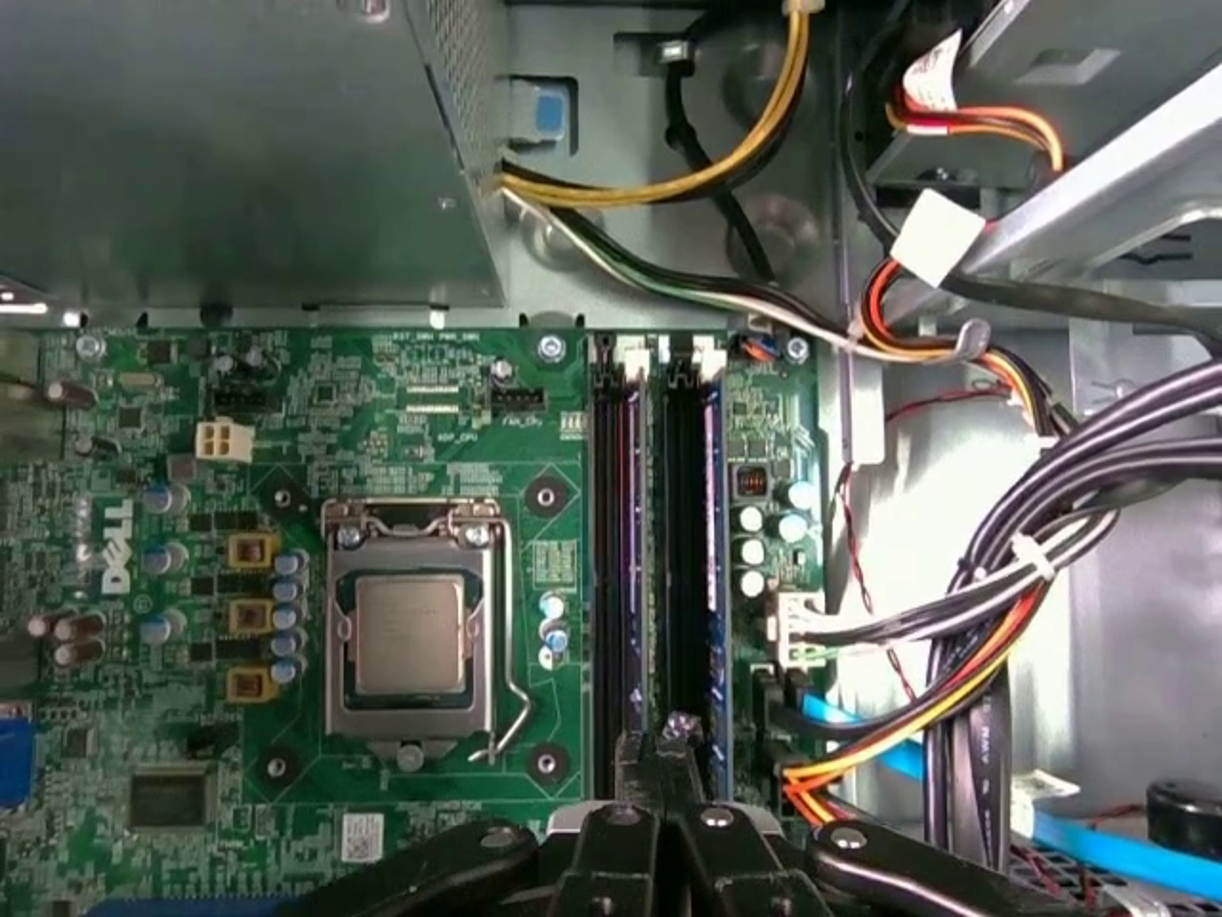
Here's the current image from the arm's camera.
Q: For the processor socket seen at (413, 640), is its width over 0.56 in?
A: Yes
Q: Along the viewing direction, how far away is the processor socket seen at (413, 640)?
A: 208 mm
